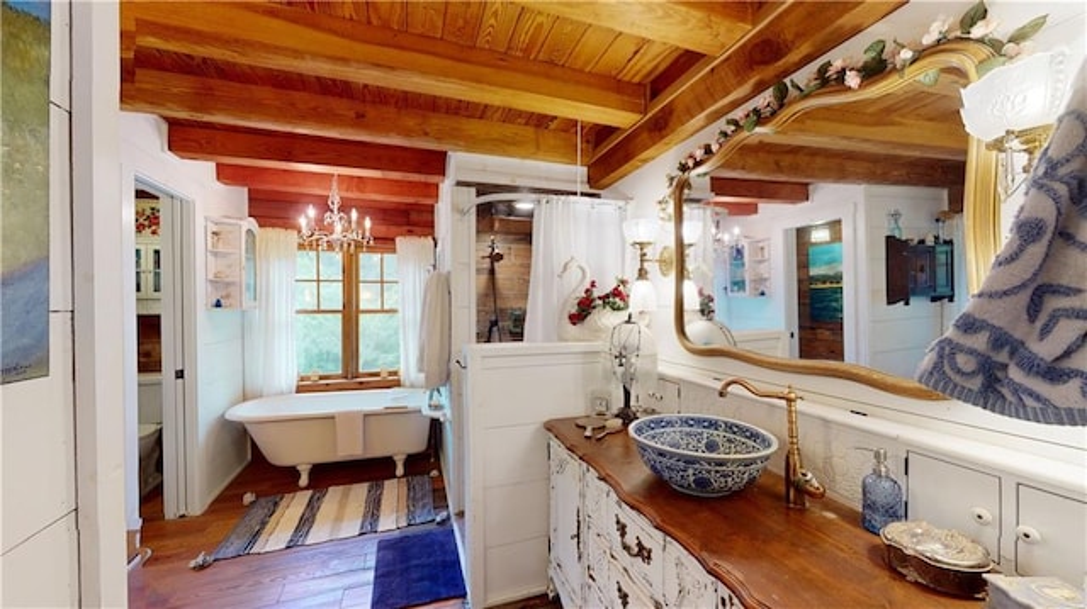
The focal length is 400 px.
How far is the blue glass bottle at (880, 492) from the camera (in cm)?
94.0
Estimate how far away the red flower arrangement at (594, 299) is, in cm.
218.4
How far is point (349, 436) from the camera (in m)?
3.107
